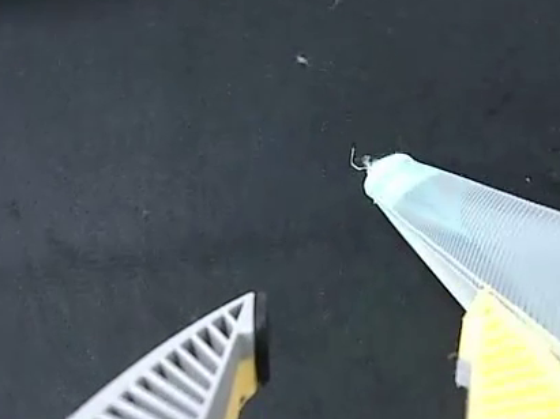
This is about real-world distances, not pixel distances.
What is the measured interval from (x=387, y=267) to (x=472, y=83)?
4.19 inches

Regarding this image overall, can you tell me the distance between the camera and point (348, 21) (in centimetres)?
34.1

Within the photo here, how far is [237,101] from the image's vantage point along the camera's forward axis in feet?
1.076

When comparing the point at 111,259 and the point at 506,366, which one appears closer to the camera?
the point at 506,366

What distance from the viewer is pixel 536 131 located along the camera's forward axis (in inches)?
11.62

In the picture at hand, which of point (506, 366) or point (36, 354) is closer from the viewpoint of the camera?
point (506, 366)

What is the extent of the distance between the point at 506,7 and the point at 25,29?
27.6cm

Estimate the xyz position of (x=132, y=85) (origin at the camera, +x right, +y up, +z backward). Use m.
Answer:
(-0.081, 0.069, -0.344)

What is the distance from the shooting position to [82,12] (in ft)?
1.226

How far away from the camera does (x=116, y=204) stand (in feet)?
1.027

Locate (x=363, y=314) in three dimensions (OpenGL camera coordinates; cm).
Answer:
(3.7, -4.7, -27.3)

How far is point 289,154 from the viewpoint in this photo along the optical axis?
31.0cm

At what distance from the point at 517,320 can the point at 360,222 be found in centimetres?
17.8

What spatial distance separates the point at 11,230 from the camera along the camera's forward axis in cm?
31.7

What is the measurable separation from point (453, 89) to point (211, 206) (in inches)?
5.30

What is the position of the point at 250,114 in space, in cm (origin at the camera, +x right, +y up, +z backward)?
(-1.6, 4.9, -32.3)

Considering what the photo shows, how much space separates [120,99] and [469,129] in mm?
185

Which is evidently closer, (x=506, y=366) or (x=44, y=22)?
(x=506, y=366)

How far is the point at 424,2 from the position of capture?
1.113ft

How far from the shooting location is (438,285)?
0.274m

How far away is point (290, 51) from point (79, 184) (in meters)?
0.132
